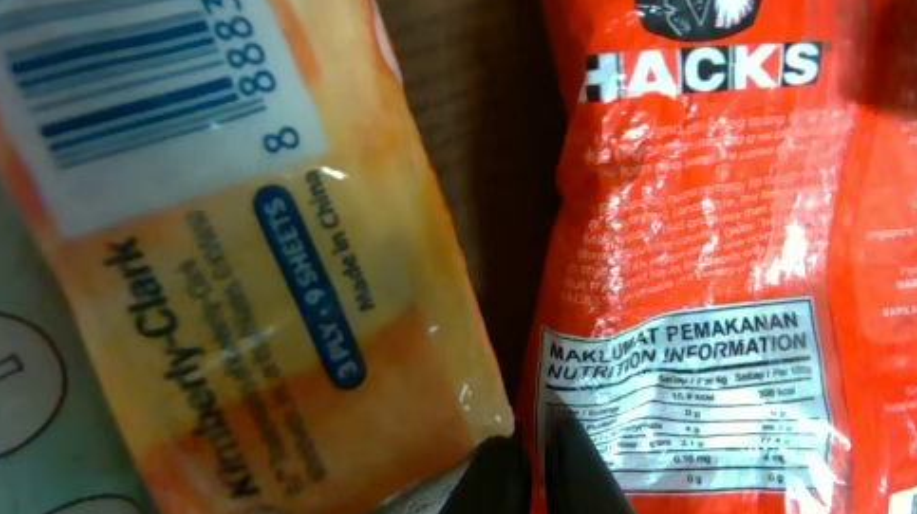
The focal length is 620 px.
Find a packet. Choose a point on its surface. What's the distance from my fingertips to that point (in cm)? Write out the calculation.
Where the fingertips would meet: at (526, 451), depth ~ 9.5 cm
Packet: at (154, 36), depth ~ 7.2 cm
Ahead = object depth - fingertip depth = 7.2 - 9.5 = -2.3 cm
Right of the fingertips ~ -4.3 cm
Down from the fingertips ~ -5.7 cm
Total distance = sqrt(ahead**2 + right**2 + down**2) = sqrt((-2.3)**2 + (-4.3)**2 + (-5.7)**2) = 7.5 cm
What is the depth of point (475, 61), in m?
0.100
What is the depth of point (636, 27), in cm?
8.8
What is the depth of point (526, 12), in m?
0.104
